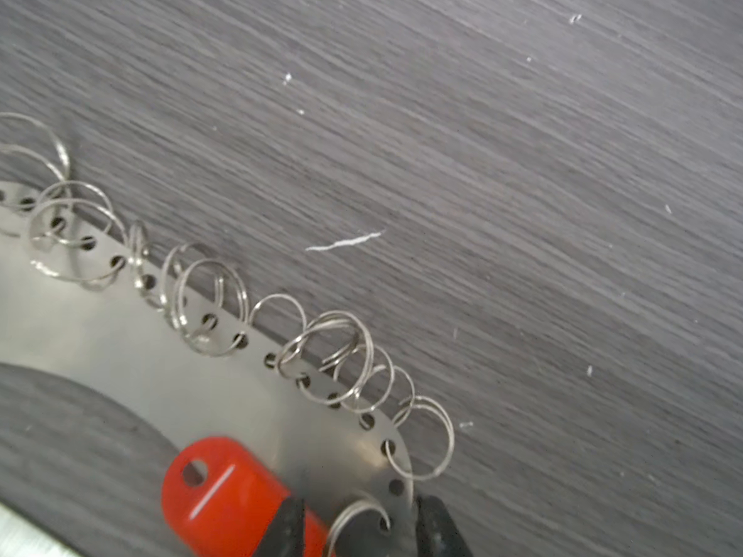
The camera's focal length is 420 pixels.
Prompt: The red tag seen at (225, 515) right of the gripper? Answer in JSON.
Response: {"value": false}

